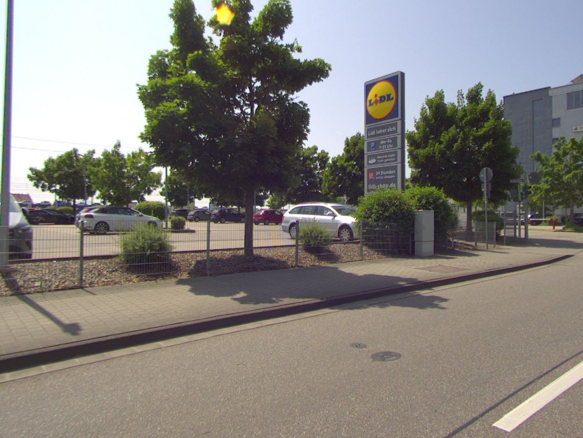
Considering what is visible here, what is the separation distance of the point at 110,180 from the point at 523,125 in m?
62.3

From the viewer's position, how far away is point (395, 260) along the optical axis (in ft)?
39.1

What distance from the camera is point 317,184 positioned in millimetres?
42143

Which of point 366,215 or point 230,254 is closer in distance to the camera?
point 230,254

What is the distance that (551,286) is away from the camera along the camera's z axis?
898cm

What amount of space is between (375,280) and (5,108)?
7645 mm

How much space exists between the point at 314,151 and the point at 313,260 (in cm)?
3244

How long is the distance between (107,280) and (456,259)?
9652 mm

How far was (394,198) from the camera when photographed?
45.1ft

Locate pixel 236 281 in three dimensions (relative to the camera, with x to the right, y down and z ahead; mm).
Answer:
(-1082, 1181, 8285)

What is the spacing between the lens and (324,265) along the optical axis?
10709 mm

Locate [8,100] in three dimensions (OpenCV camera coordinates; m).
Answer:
(-5.13, -2.07, 7.52)

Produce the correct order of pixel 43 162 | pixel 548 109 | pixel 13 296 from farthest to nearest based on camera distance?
1. pixel 548 109
2. pixel 43 162
3. pixel 13 296

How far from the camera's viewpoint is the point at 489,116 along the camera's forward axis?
76.5ft

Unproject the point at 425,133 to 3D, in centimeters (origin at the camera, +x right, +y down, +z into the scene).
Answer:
(773, -471, 2426)

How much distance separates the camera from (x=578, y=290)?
8.63 m

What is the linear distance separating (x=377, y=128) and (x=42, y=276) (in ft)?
52.8

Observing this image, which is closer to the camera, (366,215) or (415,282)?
(415,282)

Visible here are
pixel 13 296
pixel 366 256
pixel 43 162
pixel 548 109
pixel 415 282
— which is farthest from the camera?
pixel 548 109

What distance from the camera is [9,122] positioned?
751 cm

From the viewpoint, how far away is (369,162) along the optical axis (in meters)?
20.2

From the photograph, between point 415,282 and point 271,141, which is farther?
point 271,141

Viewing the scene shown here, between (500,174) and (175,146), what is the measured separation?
20.1m
